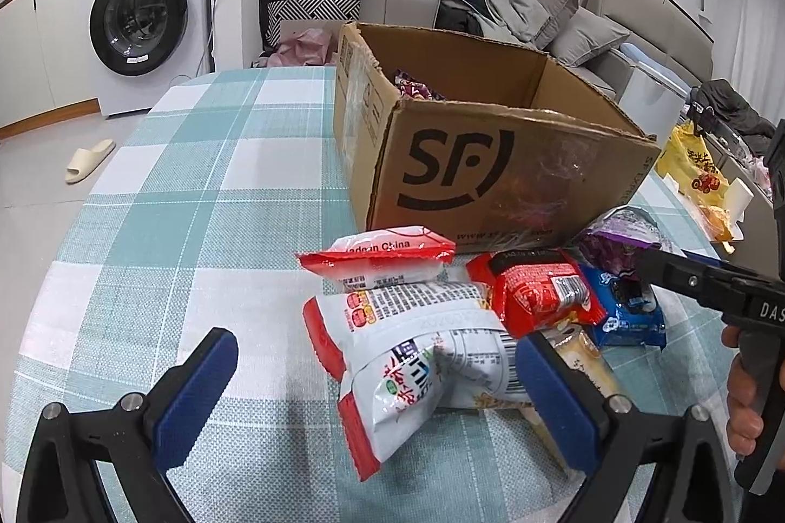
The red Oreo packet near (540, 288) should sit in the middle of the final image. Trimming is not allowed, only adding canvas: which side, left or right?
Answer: right
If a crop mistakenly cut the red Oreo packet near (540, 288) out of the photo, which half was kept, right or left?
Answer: left
